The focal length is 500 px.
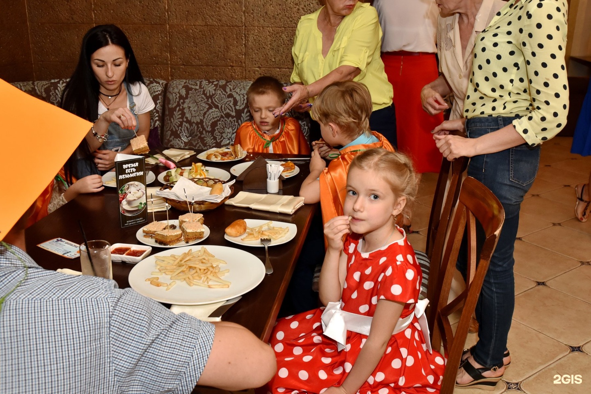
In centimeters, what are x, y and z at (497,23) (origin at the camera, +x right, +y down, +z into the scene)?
(72, -61, 179)

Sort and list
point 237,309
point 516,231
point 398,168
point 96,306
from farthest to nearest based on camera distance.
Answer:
point 516,231 → point 398,168 → point 237,309 → point 96,306

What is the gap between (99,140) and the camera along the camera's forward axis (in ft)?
8.40

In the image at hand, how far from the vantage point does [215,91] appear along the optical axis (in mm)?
3666

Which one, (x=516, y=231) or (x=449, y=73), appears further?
(x=449, y=73)

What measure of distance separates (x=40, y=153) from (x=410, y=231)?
10.7 ft

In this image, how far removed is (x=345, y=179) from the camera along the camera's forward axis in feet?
6.66

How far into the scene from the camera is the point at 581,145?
3965mm

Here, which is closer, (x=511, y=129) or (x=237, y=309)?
(x=237, y=309)

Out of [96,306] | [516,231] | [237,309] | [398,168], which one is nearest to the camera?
[96,306]

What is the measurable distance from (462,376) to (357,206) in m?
1.07

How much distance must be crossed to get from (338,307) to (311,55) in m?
1.84

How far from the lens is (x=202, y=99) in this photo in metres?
3.68

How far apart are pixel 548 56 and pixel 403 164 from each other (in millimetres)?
571

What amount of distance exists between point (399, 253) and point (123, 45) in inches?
82.5

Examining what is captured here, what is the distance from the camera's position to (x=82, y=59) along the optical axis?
2.76m

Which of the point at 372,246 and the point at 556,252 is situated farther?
the point at 556,252

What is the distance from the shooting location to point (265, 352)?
0.98 metres

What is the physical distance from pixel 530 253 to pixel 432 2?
5.95ft

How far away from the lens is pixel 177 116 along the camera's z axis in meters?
3.72

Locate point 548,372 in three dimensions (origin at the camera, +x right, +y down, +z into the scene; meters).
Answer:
(1.16, 0.80, 2.30)

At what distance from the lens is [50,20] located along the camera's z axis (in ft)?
13.0

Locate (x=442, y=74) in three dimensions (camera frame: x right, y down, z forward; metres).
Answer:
(0.71, -0.59, 2.42)
